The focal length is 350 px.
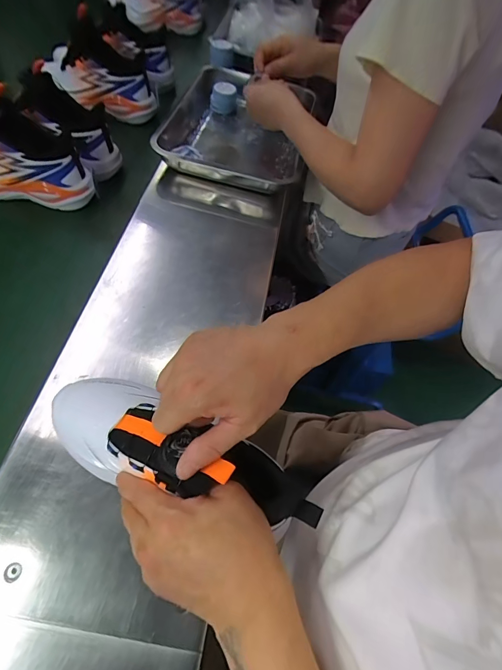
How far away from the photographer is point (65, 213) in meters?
0.616

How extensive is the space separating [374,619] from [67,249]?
600 millimetres

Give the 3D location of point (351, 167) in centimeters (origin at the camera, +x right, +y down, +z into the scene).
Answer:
(13.8, -23.1, 48.8)

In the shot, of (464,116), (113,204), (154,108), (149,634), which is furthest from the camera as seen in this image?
(154,108)

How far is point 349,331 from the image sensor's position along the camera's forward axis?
292 millimetres

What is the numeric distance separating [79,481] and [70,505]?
22mm

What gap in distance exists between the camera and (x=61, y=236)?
1.926ft

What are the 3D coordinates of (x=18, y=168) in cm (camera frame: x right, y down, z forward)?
(-35.2, -25.1, 53.5)

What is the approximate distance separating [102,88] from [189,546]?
82.6 centimetres

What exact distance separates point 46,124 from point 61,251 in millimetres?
206

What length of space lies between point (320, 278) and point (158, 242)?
0.392 m

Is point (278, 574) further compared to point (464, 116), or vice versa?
point (464, 116)

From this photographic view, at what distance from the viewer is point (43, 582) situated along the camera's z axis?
1.041 feet

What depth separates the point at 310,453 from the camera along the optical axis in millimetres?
427

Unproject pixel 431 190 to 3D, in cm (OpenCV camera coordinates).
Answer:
(30.8, -24.7, 60.3)

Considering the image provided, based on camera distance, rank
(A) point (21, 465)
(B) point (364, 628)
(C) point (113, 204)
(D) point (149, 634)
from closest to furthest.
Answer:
1. (B) point (364, 628)
2. (D) point (149, 634)
3. (A) point (21, 465)
4. (C) point (113, 204)

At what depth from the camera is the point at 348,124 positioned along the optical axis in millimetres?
584

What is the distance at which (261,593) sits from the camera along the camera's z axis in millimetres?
234

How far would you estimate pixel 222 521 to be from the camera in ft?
0.826

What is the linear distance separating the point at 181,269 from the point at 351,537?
38.6cm

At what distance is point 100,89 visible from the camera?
70.5 cm

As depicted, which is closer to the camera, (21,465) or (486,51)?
(21,465)

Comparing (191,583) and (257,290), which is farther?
(257,290)
